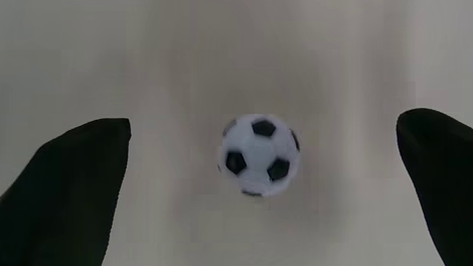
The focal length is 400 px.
true width of the ball @ (x=260, y=154) (centimeters):
2.2
the ball @ (x=260, y=154) camera distance (centimeters):
9.9
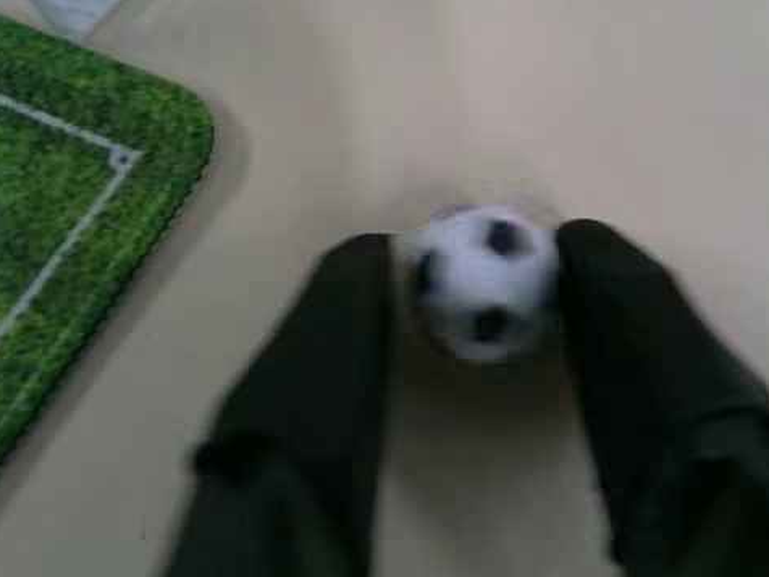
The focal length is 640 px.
true width of the soccer ball @ (x=483, y=280) (centimeters):
2.1
the soccer ball @ (x=483, y=280) camera distance (centimeters):
8.3
